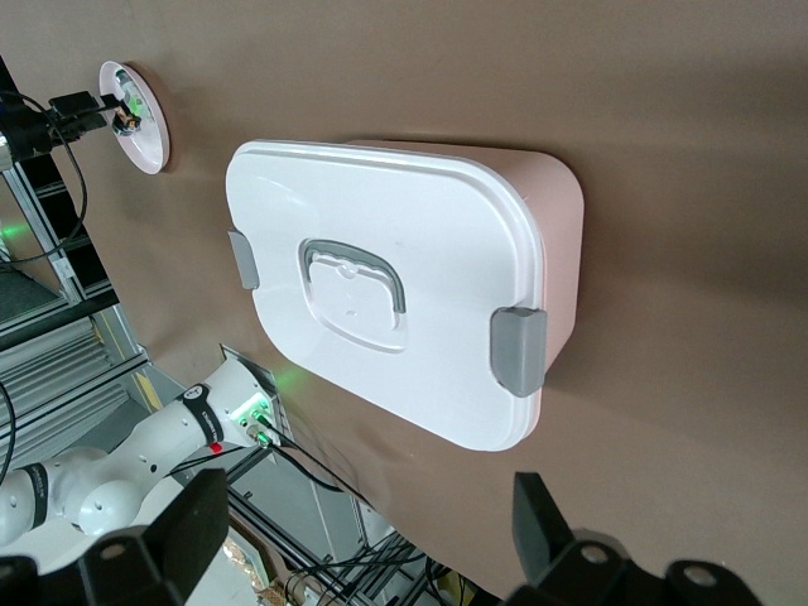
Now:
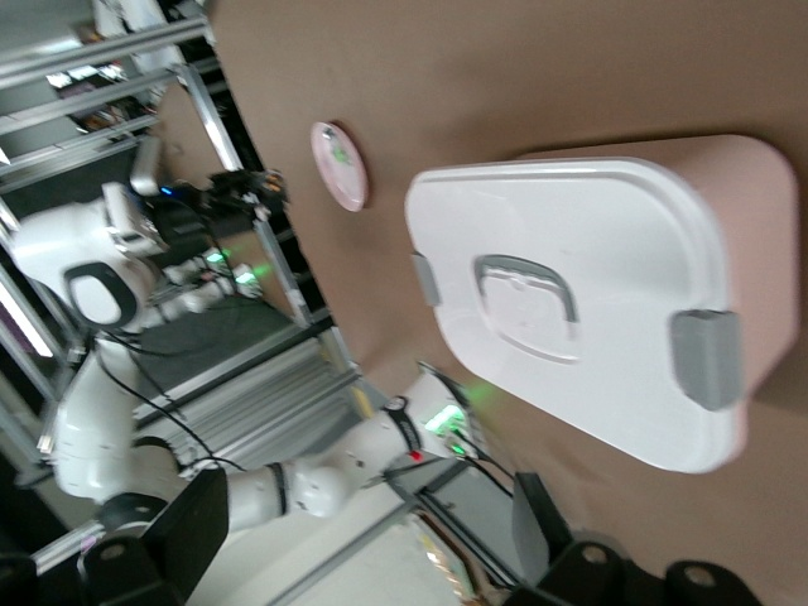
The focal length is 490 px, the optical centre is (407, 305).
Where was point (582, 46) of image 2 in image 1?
[420, 42]
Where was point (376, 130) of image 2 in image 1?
[186, 85]
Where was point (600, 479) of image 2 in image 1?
[403, 458]
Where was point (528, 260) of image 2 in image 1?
[360, 249]
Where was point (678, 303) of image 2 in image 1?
[500, 300]
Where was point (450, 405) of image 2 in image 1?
[257, 393]
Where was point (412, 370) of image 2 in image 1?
[214, 355]
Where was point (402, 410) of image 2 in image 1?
[201, 400]
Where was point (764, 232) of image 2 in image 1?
[563, 242]
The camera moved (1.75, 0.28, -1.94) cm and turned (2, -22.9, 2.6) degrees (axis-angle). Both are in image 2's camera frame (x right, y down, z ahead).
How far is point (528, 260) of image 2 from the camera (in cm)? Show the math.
In image 1: (360, 249)
Lens distortion: small
Without the rotation = (360, 249) rotated by (-2, 22.9, -2.6) degrees = (558, 262)
Disparity in x = 558 - 528 = 30 px
Pixels from centre = 558 - 407 = 151 px
Depth = (focal length * move right - pixels from centre * move ahead) / disparity = (490 * 1.75 - 151 * (-1.94)) / 30 = (857.5 - (-292.94)) / 30 = 1150.44 / 30 = 38.3 cm
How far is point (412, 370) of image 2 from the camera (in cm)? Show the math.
In image 1: (214, 355)
Lens distortion: small
Without the rotation = (214, 355) rotated by (-2, 22.9, -2.6) degrees = (421, 372)
Disparity in x = 421 - 412 = 9 px, too small to triangulate
Estimated depth ~ 126.2 cm
